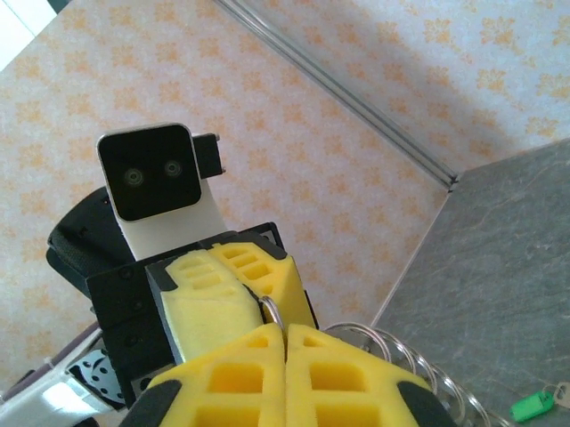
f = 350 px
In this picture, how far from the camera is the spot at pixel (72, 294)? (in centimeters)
69.6 cm
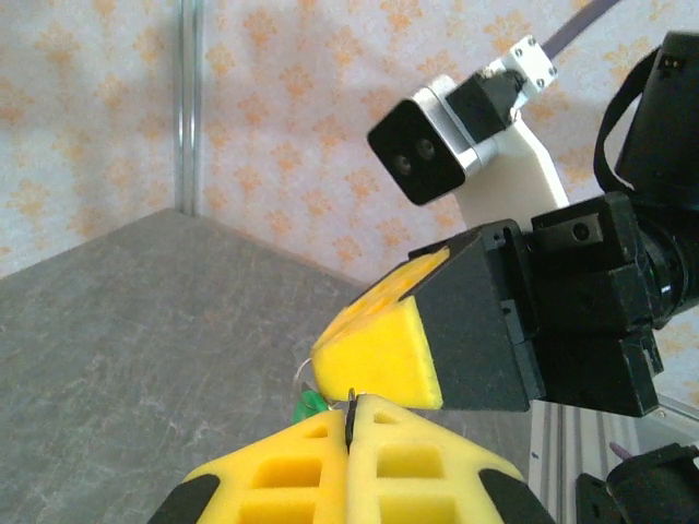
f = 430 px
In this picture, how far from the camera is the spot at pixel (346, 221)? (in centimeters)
73.2 cm
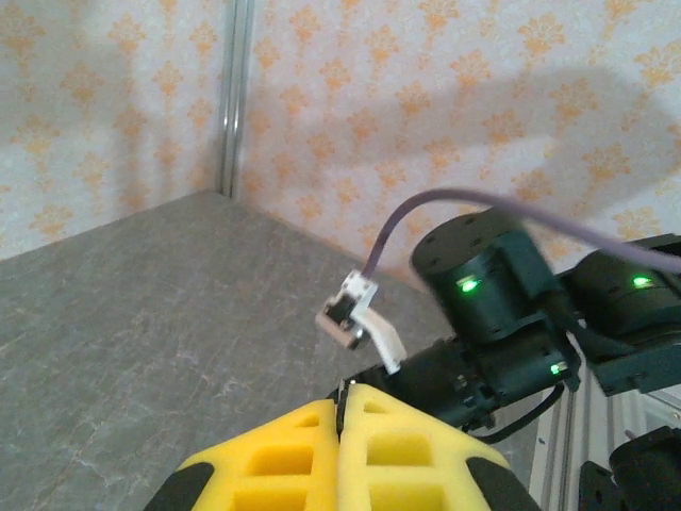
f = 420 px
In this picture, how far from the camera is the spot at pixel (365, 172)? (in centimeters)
73.5 cm
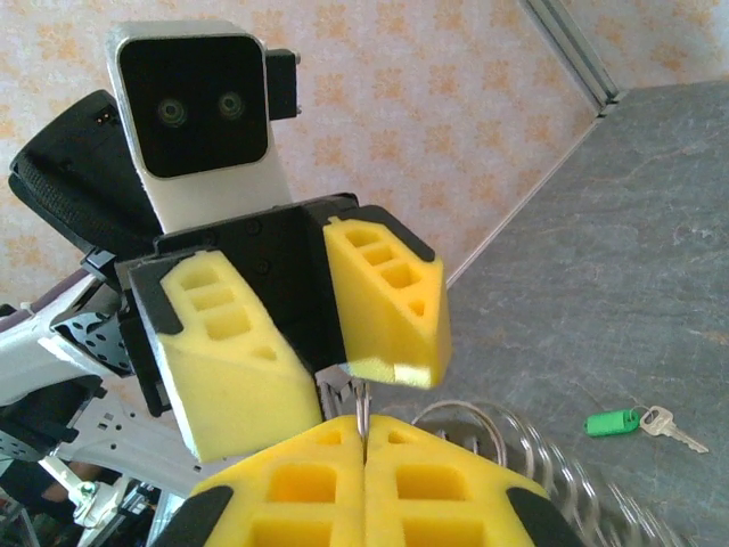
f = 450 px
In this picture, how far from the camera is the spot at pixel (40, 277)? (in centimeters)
68.9 cm
